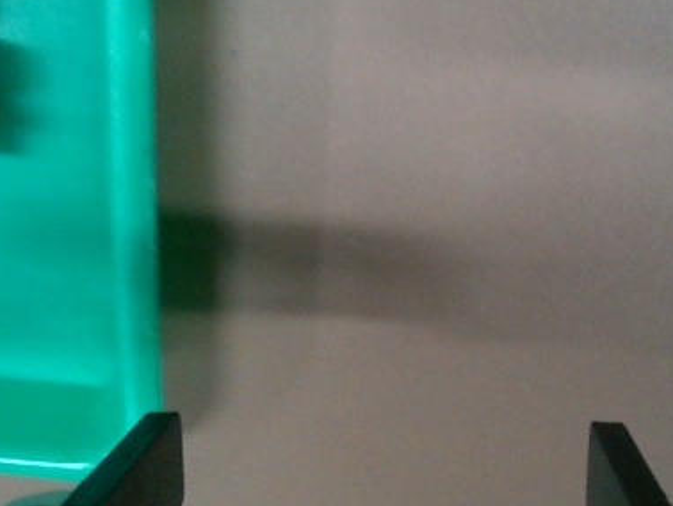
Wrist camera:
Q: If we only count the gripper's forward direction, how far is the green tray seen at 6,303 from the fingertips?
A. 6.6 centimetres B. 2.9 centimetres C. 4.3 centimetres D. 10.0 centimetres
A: A.
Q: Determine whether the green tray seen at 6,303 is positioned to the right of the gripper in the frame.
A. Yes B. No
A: B.
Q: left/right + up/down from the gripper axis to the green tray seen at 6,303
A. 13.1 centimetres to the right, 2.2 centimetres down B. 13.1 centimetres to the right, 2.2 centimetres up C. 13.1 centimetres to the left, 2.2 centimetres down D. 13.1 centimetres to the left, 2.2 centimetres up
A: D.
